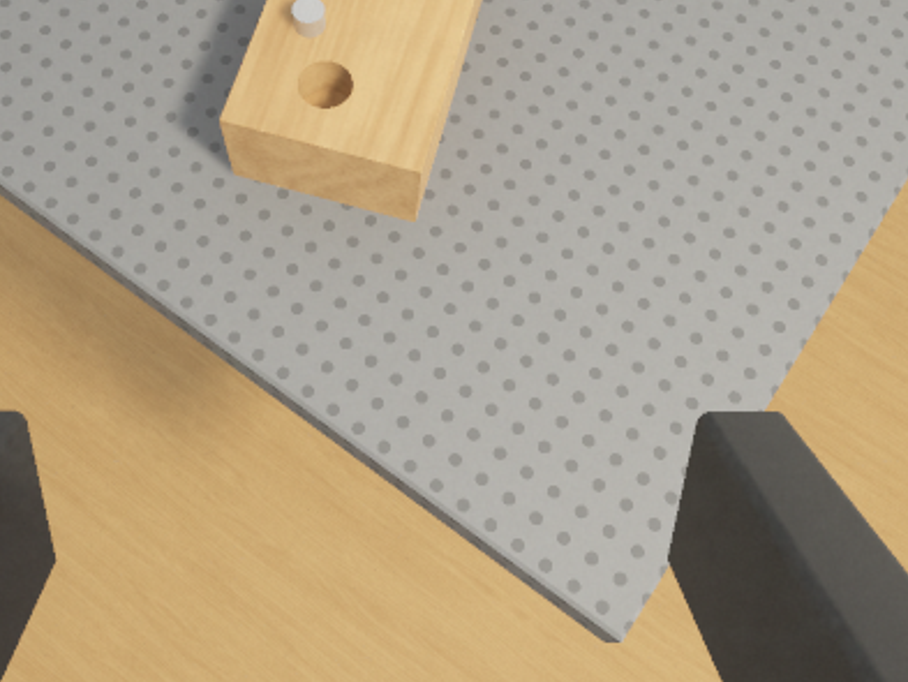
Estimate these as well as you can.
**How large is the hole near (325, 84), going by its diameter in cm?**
2.5

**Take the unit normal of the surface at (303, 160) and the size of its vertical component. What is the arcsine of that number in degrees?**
0

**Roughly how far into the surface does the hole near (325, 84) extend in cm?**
2.1

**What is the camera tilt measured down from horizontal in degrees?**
70

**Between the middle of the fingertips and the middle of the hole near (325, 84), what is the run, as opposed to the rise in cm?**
21.9

